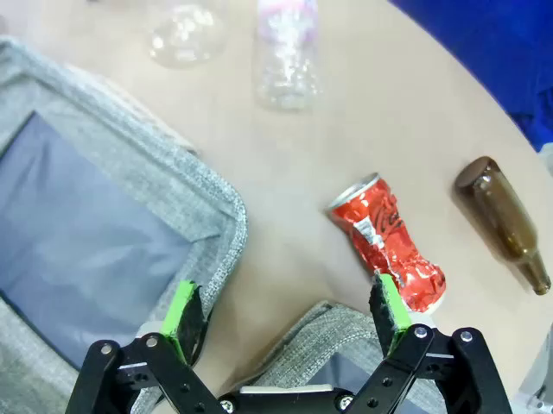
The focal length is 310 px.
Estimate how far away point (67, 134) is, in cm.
23.4
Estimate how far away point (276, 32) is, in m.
0.284
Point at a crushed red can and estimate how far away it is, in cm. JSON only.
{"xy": [389, 242], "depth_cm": 23.5}
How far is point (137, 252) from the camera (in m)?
0.239
